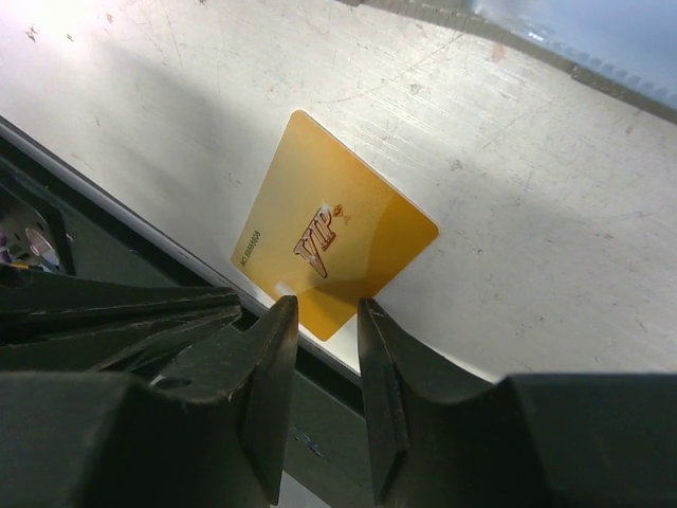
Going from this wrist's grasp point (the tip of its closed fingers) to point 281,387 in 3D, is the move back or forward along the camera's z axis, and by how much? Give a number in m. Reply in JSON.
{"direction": "back", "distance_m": 0.045}

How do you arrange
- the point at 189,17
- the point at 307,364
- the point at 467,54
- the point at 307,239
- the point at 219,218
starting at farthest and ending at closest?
the point at 307,364, the point at 219,218, the point at 307,239, the point at 189,17, the point at 467,54

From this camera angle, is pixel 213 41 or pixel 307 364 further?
pixel 307 364

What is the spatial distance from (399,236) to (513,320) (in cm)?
4.0

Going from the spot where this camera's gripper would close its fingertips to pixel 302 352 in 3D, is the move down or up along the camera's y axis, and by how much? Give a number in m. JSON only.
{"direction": "down", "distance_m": 0.030}

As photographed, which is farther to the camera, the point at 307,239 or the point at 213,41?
the point at 307,239

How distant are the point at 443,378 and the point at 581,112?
5.8cm

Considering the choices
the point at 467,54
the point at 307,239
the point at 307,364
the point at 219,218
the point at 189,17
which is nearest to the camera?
the point at 467,54

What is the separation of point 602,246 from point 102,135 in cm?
18.9

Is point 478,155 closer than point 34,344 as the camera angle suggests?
Yes

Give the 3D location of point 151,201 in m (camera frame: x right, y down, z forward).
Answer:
(-0.083, -0.023, 0.187)

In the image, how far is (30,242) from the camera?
289mm

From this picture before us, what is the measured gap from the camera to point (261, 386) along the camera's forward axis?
0.250 feet

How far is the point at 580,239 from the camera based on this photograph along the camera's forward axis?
0.10 metres

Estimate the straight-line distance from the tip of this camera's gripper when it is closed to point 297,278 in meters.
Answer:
0.02

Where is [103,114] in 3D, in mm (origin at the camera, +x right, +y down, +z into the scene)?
(-95, -56, 168)

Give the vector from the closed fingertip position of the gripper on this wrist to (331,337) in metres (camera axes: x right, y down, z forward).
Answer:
(0.001, 0.016, 0.023)

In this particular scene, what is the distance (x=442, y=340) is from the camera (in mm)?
139

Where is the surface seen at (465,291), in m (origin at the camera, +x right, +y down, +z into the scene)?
(0.038, 0.011, 0.122)

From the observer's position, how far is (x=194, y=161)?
0.15 m

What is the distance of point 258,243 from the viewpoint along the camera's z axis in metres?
0.16

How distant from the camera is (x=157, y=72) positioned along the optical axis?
13.8cm

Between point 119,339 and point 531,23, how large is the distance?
0.14 m

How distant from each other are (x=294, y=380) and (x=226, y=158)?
0.12 m

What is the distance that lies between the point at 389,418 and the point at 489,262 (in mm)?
56

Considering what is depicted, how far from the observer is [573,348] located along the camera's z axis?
0.11m

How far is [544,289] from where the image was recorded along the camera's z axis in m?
0.11
